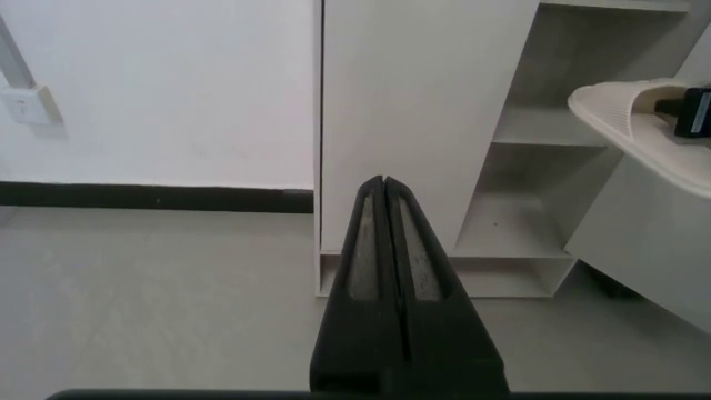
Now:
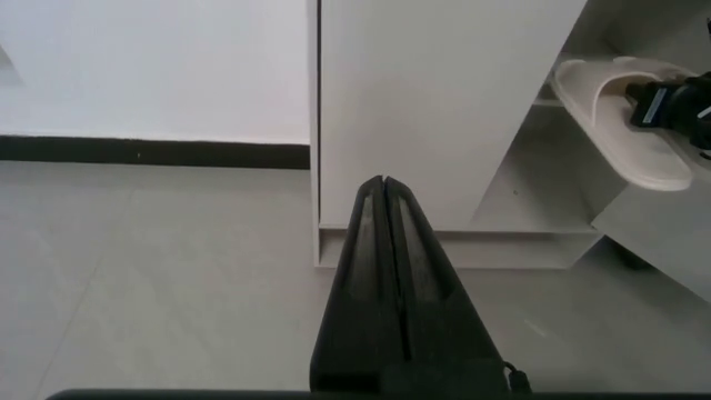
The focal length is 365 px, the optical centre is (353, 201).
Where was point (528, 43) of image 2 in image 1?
[482, 90]
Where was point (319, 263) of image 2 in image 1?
[320, 292]
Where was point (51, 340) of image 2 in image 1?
[67, 366]
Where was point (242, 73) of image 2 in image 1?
[255, 127]
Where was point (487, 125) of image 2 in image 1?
[459, 156]
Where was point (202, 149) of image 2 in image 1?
[216, 194]
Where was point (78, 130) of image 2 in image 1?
[107, 178]
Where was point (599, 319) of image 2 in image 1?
[584, 342]
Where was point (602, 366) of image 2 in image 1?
[591, 386]
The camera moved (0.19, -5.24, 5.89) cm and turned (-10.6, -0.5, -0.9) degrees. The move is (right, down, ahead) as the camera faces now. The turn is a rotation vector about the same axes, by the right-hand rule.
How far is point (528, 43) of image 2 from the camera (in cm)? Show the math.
Same point in image 1: (482, 90)
Lens distortion: small
Corrected for the turn = (482, 90) rotated by (10.6, 0.5, 0.9) degrees = (498, 13)
Disparity in x = 498 − 528 = -30 px
Pixels from centre = 498 − 353 = 145 px
Depth = (focal length × move right − pixels from centre × move ahead) / disparity = (365 × 0.19 − 145 × 5.89) / (-30) = (69.35 − 854.05) / (-30) = -784.7 / (-30) = 26.2 cm
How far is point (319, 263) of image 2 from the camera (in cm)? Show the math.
Same point in image 1: (320, 292)
Lens distortion: small
Corrected for the turn = (320, 292) rotated by (10.6, 0.5, 0.9) degrees = (323, 222)
Disparity in y = 222 − 263 = -41 px
Pixels from centre = 222 − 201 = 21 px
Depth = (focal length × move down − pixels from centre × move ahead) / disparity = (365 × (-5.24) − 21 × 5.89) / (-41) = (-1912.6 − 123.69) / (-41) = -2036.29 / (-41) = 49.7 cm
